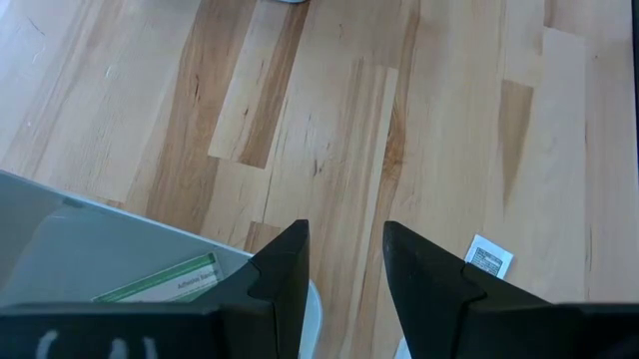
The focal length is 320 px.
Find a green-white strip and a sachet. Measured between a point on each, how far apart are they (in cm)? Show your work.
Green-white strip: at (160, 281), depth ≈ 21.1 cm
Sachet: at (487, 260), depth ≈ 24.5 cm
Gap across the image ≈ 23.3 cm
Depth gap = 24.5 − 21.1 = 3.4 cm
Total distance = √(gap across the image² + depth gap²) = √(23.3² + 3.4²) = 23.5 cm
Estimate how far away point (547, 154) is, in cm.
27.4
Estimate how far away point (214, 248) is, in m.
0.221
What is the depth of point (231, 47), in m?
0.261
